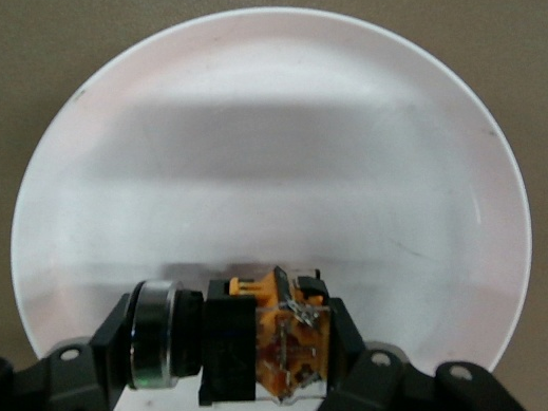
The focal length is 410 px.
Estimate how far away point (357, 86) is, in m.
0.141
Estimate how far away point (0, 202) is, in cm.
14.9
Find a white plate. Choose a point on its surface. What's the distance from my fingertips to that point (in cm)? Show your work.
Where the fingertips would meet: pixel (236, 314), depth: about 16.4 cm
White plate: pixel (252, 139), depth: about 14.7 cm
Ahead = object depth - fingertip depth = 14.7 - 16.4 = -1.7 cm
Right of the fingertips: about 0.7 cm
Down from the fingertips: about -6.9 cm
Distance = sqrt(ahead^2 + right^2 + down^2) = sqrt((-1.7)^2 + 0.7^2 + (-6.9)^2) = 7.1 cm
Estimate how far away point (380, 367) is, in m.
0.107
